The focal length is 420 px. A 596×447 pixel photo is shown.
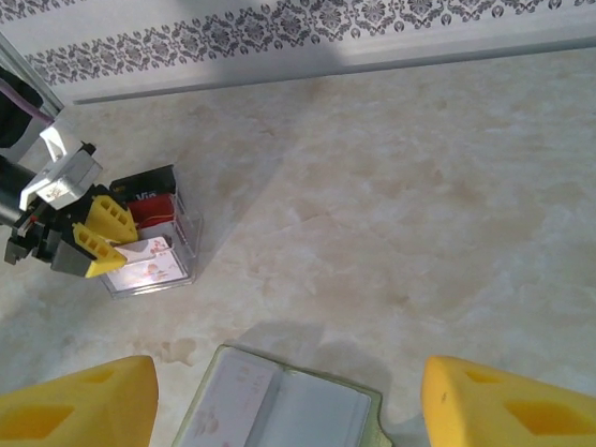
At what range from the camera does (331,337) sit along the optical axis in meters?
0.373

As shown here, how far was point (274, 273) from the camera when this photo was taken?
1.419ft

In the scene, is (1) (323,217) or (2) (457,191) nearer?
(2) (457,191)

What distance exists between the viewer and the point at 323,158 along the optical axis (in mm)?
514

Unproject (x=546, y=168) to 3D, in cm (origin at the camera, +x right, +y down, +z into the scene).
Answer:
(23.9, -5.3, 40.9)

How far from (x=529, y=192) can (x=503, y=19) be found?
0.252m

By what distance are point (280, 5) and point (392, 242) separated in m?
0.380

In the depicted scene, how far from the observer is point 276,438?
327 mm

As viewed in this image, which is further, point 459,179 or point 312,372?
point 459,179

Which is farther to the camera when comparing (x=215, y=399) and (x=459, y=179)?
(x=459, y=179)

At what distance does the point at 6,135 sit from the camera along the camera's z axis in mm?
384

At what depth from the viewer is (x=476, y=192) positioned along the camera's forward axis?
417 mm

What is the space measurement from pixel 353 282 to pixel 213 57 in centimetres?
46.8

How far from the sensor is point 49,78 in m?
0.821

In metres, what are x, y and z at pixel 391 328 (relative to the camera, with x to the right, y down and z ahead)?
(0.080, 0.089, 0.362)

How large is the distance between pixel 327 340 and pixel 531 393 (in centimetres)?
30.8

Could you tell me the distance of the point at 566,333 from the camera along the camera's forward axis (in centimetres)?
31.9
